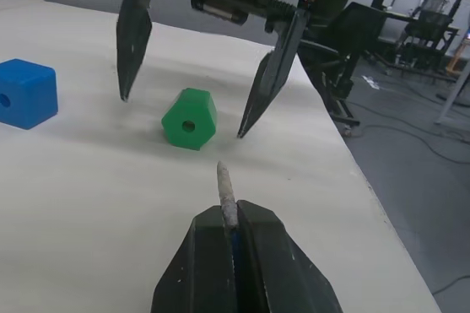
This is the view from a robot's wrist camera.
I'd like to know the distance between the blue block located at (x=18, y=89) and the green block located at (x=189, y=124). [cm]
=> The vector from the blue block located at (x=18, y=89) to the green block located at (x=189, y=124) has a length of 9.5 centimeters.
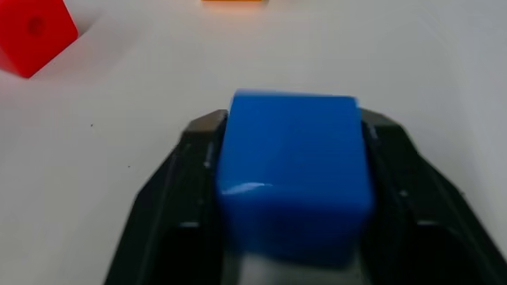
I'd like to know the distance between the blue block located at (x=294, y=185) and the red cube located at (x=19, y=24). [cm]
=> The vector from the blue block located at (x=294, y=185) to the red cube located at (x=19, y=24) has a length of 11.9 centimeters.
